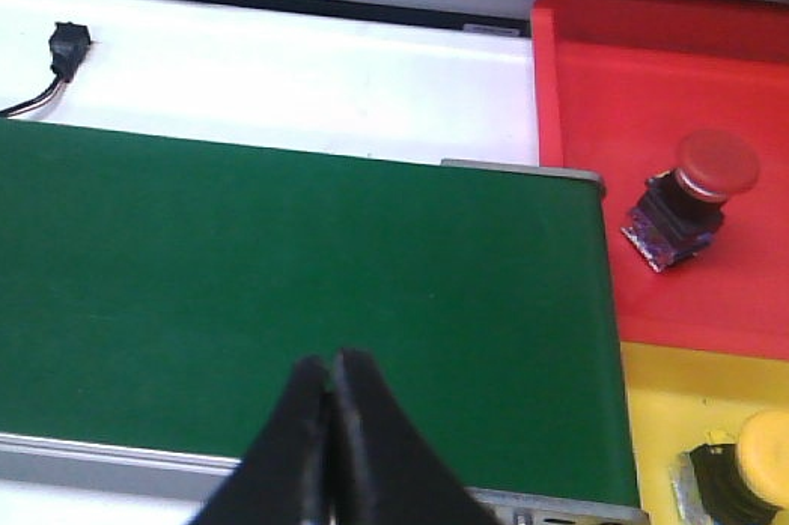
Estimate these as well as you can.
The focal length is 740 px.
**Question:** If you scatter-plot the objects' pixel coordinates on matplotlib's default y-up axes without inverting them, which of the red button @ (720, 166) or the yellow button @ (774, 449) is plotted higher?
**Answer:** The yellow button

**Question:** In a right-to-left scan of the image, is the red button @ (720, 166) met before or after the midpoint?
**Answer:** Before

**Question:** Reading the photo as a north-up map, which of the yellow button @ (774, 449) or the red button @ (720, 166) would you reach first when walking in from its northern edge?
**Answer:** The red button

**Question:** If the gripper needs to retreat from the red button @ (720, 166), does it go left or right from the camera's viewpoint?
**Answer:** Left

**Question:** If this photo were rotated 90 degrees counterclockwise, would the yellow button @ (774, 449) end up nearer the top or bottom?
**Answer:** Top

